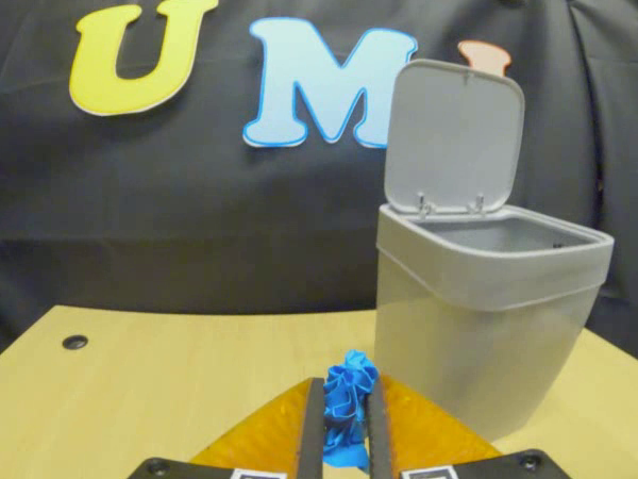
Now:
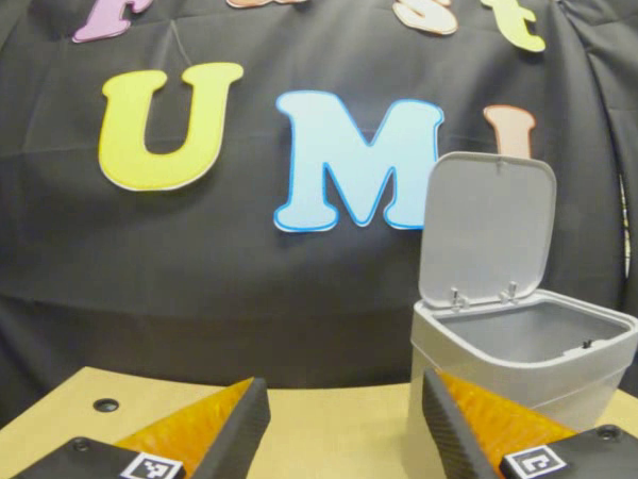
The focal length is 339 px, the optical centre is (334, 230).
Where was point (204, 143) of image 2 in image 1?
[175, 66]
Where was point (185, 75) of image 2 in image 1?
[160, 7]
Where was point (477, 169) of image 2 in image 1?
[444, 79]
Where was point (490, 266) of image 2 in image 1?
[457, 178]
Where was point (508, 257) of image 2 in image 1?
[475, 169]
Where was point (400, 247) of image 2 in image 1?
[369, 167]
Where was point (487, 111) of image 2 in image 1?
[462, 45]
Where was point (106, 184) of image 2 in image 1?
[76, 113]
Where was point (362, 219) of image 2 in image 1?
[331, 135]
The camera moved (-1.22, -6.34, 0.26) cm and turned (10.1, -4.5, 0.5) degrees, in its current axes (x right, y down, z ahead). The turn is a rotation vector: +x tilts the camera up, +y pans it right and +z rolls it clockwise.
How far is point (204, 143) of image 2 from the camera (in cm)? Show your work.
In image 1: (175, 66)
Lens distortion: too large to triangulate
Depth ≈ 64.5 cm
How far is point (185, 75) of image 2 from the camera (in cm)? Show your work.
In image 1: (160, 7)
Lens distortion: too large to triangulate
Depth ≈ 63.4 cm
